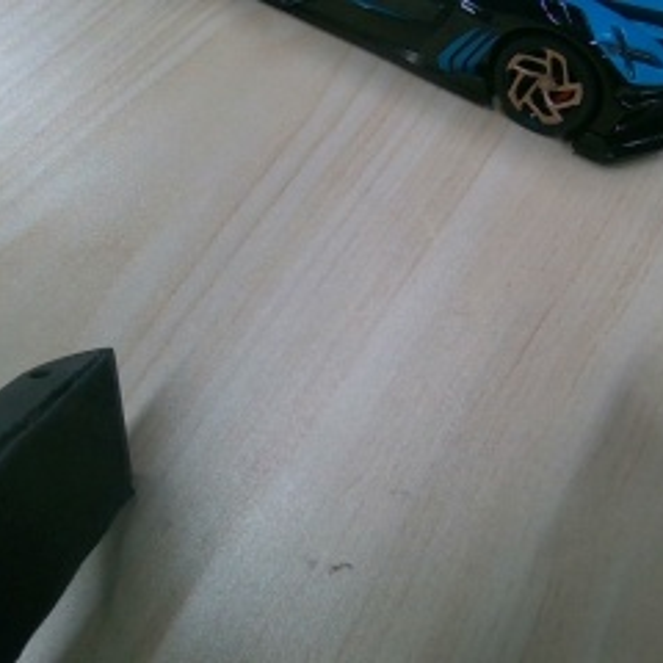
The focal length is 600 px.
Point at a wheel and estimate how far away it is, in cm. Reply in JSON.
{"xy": [545, 78], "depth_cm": 12.1}
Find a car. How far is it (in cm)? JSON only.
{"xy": [606, 73], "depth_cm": 11.3}
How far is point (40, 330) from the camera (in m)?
0.110
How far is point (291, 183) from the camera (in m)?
0.125
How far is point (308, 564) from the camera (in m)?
0.093
